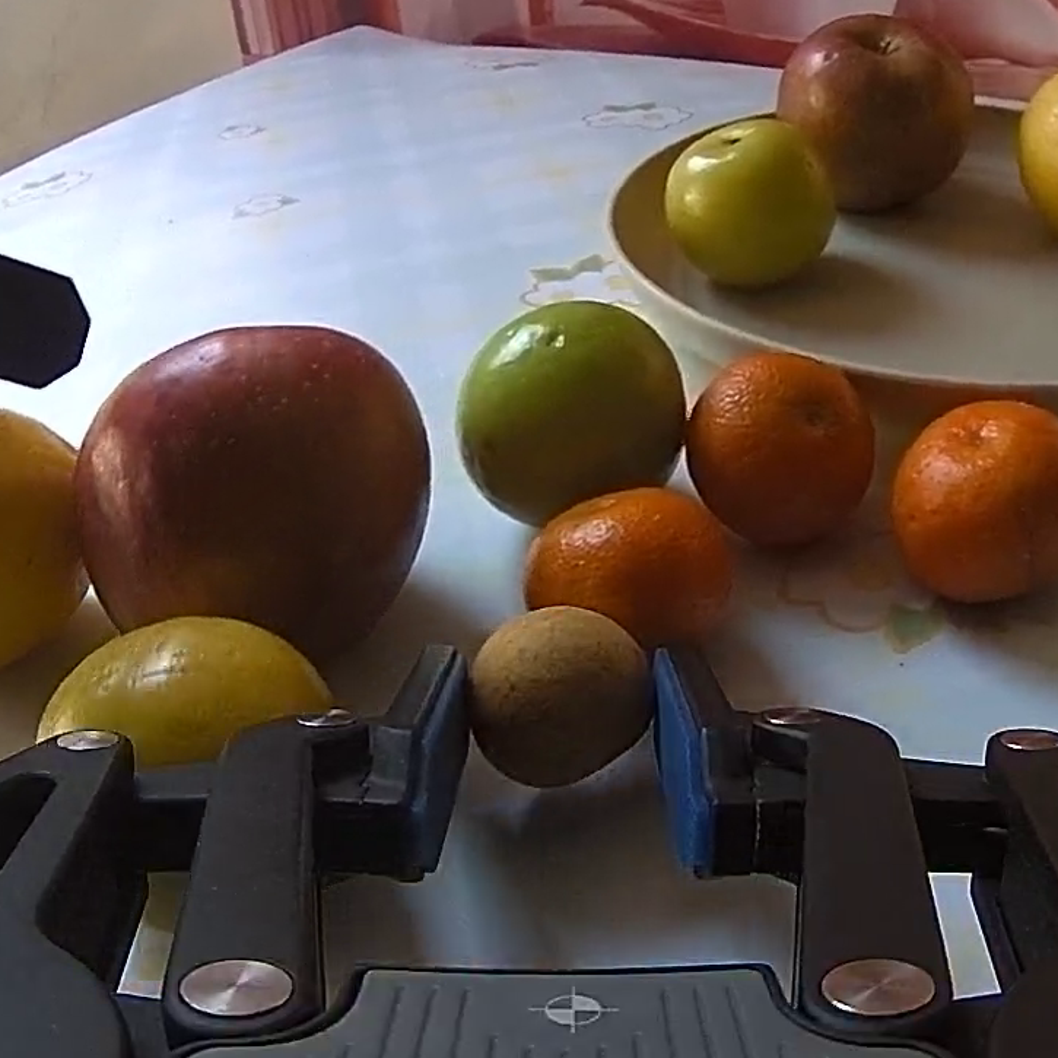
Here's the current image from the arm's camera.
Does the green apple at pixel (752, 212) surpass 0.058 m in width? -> No.
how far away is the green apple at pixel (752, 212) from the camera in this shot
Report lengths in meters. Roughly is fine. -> 0.28 m.
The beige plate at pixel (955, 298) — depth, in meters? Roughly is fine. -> 0.29 m.
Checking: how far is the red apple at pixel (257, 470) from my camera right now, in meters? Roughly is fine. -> 0.18 m.
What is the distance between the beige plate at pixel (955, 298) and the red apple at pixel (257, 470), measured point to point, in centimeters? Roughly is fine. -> 20 cm.
